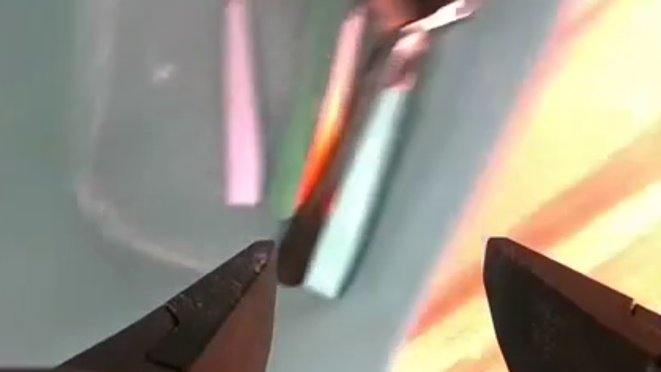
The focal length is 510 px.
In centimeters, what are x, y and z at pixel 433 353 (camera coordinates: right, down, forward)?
(5.8, 9.5, 29.0)

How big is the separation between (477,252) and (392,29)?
11.9 cm

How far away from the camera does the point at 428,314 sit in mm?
277

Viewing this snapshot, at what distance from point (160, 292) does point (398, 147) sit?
161 millimetres

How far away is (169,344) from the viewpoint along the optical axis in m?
0.064

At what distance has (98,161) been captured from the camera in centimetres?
25.6

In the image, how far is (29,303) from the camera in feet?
1.013

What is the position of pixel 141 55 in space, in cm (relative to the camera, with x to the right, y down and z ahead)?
(-8.5, -5.9, 22.8)

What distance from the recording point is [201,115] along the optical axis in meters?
0.238

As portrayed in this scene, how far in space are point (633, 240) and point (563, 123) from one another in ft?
0.236

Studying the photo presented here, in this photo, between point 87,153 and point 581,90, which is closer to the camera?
point 581,90

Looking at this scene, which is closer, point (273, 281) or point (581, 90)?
point (273, 281)

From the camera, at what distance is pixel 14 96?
244 mm

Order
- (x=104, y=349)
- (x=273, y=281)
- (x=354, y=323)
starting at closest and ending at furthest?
(x=104, y=349)
(x=273, y=281)
(x=354, y=323)

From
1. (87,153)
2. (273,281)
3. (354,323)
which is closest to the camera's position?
(273,281)

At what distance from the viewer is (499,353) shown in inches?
11.21

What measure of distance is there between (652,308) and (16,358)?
37.8cm

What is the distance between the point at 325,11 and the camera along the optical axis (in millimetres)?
210

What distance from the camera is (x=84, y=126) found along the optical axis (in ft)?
0.813

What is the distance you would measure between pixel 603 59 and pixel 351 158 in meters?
0.114

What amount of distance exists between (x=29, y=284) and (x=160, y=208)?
106 mm

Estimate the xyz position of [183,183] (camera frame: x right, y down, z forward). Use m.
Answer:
(-0.073, -0.001, 0.257)

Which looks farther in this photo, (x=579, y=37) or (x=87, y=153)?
(x=87, y=153)
